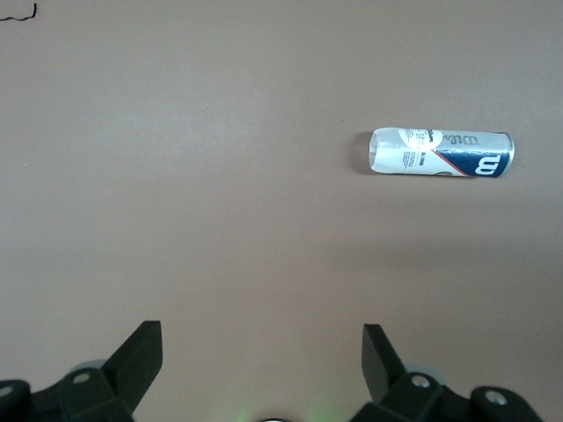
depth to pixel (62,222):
664 mm.
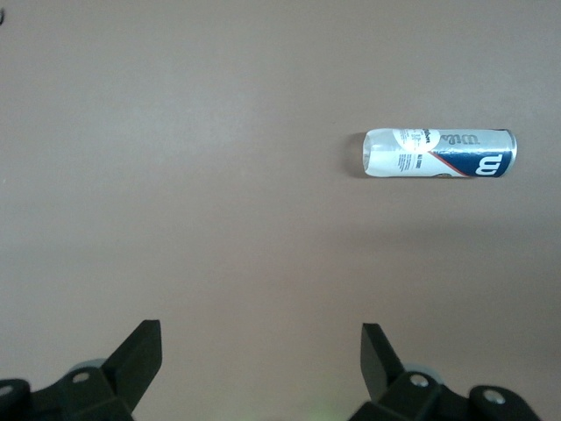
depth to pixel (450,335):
630 mm.
